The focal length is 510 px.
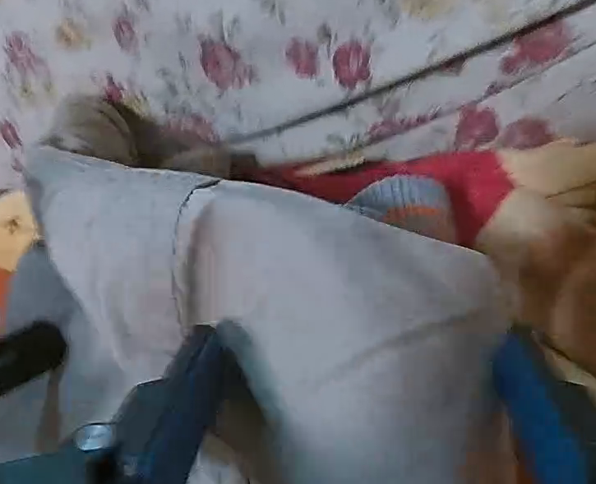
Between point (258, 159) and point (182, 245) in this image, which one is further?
point (258, 159)

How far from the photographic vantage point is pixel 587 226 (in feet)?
0.594

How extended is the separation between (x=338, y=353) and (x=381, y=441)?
0.85 inches

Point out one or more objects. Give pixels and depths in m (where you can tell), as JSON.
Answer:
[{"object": "dark cable", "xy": [595, 2]}, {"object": "garment", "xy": [316, 298], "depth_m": 0.116}]

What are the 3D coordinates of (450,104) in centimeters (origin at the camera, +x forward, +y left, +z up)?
(21.8, -6.9, 6.2)

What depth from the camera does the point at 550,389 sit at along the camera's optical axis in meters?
0.086

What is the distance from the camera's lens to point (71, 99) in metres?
0.280

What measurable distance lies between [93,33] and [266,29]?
11.2 centimetres

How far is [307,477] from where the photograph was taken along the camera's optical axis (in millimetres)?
107

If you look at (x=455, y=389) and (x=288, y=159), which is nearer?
(x=455, y=389)

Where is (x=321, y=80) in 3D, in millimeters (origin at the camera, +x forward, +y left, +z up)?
(228, -10, 75)

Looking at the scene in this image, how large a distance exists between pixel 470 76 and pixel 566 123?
0.169ft

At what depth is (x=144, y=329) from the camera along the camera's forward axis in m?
0.145

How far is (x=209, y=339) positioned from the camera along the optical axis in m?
0.117

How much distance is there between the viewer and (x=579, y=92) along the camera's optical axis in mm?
194

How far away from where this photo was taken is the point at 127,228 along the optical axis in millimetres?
145

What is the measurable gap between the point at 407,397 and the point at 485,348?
0.024m
